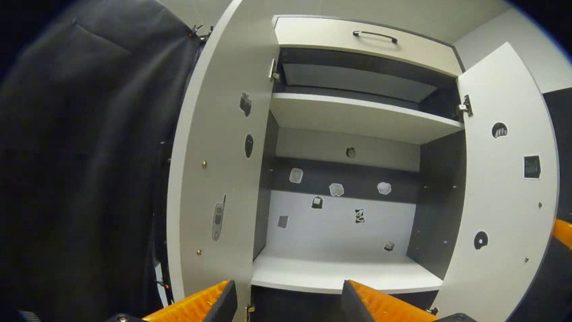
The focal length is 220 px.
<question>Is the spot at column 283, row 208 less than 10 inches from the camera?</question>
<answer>No.</answer>
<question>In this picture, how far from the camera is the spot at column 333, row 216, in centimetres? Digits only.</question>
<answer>63.0</answer>
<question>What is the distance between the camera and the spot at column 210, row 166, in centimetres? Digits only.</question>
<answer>20.5</answer>
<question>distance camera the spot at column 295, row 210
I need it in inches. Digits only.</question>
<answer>25.6</answer>
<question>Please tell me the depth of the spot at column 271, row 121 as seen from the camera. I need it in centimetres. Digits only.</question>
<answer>55.1</answer>
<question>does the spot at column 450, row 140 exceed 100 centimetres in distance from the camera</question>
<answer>No.</answer>
